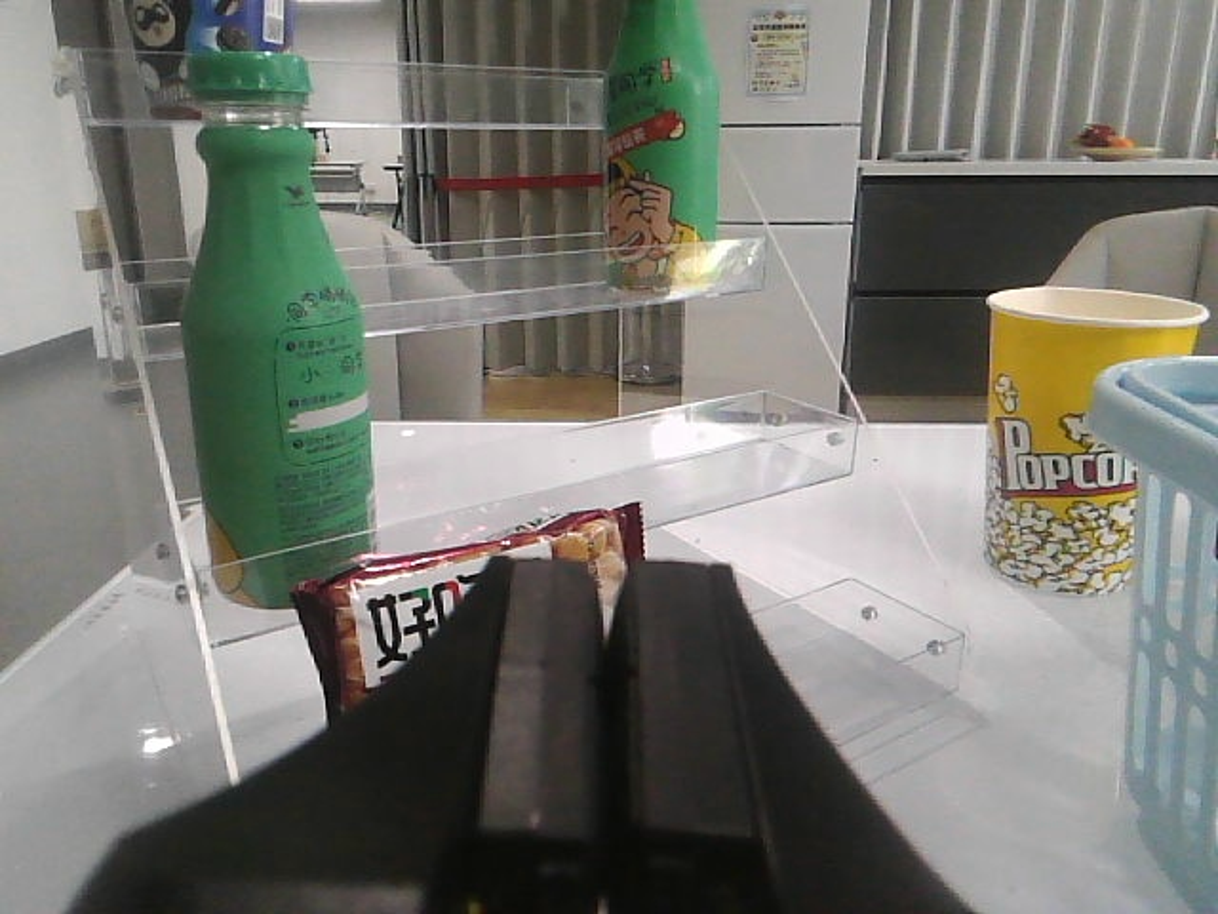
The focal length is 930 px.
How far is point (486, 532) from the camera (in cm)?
38.3
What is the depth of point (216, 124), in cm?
32.6
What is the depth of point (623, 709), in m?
0.086
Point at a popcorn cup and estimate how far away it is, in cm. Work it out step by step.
Pixel: (1066, 438)
Opposite edges: (1080, 592), (1099, 290)
Size in pixels = √((1099 - 1080)² + (592 - 290)²) = 303 px
Real size ≈ 19.5 cm
Depth = focal length × real size / size in pixels = 930 × 19.5 / 303 = 59.9 cm
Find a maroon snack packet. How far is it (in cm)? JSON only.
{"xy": [415, 598], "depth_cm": 33.8}
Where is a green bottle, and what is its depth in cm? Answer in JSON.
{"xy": [282, 343], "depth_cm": 33.8}
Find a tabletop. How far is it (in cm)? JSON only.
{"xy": [990, 724], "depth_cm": 46.3}
